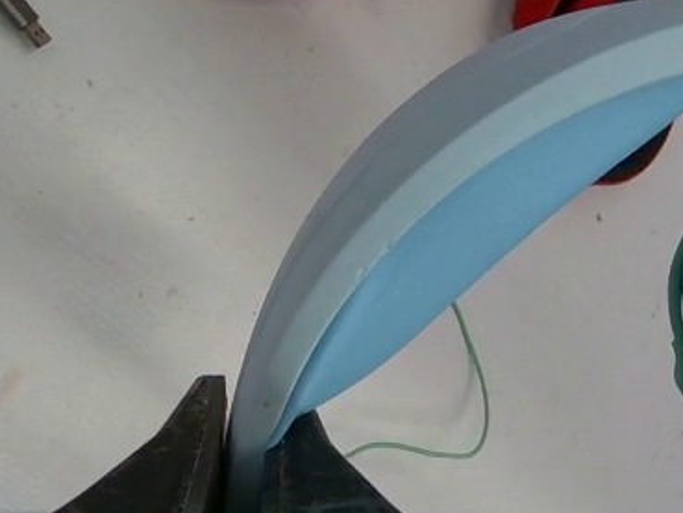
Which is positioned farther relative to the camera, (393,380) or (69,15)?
(393,380)

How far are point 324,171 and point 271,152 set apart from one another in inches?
1.60

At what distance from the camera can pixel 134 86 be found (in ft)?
1.373

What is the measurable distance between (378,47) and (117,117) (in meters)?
0.191

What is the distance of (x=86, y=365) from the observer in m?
0.401

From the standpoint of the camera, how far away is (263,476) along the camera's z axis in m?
0.092

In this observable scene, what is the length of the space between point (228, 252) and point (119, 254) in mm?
69

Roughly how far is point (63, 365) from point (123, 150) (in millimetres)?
127

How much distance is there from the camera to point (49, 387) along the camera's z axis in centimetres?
39.0

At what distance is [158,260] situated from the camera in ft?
1.394

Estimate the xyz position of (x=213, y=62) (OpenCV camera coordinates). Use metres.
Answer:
(-0.078, -0.117, 0.445)

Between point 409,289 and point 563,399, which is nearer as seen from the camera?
point 409,289

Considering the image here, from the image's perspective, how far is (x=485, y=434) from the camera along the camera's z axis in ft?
1.845

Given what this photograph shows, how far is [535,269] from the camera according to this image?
59.0cm

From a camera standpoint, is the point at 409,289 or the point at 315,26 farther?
the point at 315,26

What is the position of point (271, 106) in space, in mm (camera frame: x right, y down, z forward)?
(-45, -94, 465)

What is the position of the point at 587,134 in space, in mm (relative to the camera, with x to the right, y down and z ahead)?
(37, -18, 114)

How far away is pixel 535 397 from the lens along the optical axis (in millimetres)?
591

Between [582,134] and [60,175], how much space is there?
0.342 meters

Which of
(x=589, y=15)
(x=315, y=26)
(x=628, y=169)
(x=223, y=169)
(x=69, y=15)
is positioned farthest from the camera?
(x=628, y=169)

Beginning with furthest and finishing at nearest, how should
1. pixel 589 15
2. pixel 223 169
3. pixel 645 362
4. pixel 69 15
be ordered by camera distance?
pixel 645 362
pixel 223 169
pixel 69 15
pixel 589 15

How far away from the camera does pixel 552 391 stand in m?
0.600

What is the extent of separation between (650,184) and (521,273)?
17.1 centimetres
